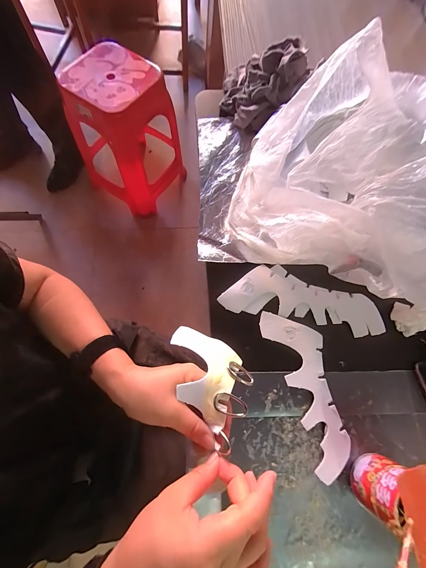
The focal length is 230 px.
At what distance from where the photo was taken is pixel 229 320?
344 millimetres

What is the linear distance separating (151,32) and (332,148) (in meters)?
1.92

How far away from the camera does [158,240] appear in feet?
3.77

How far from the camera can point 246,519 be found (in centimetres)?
16.4

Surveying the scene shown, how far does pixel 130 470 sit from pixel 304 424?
0.29 meters

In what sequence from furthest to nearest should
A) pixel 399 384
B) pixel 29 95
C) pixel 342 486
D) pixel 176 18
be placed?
pixel 176 18 → pixel 29 95 → pixel 399 384 → pixel 342 486

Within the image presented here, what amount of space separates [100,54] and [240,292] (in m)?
1.12

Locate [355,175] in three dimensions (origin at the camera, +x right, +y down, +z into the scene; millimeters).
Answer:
(223, -169, 381)

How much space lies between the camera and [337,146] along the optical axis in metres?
0.37

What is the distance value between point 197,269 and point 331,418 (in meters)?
0.87

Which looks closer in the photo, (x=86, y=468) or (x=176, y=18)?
(x=86, y=468)

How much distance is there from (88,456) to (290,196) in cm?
46.6

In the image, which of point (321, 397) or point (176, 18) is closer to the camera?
point (321, 397)

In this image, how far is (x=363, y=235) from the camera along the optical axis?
319mm

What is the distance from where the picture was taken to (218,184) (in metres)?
0.41

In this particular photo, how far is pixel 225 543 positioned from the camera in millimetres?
156

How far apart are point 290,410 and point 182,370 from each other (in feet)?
0.56

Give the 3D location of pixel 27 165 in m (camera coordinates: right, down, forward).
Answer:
(-1.008, -0.639, 1.247)

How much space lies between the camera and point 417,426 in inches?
12.67

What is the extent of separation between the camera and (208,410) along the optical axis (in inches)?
9.07

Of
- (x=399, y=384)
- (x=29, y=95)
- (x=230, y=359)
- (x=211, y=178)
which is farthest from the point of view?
(x=29, y=95)

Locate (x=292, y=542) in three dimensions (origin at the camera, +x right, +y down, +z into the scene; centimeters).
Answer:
(9.2, 30.1, 26.8)

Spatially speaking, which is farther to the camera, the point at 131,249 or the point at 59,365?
the point at 131,249
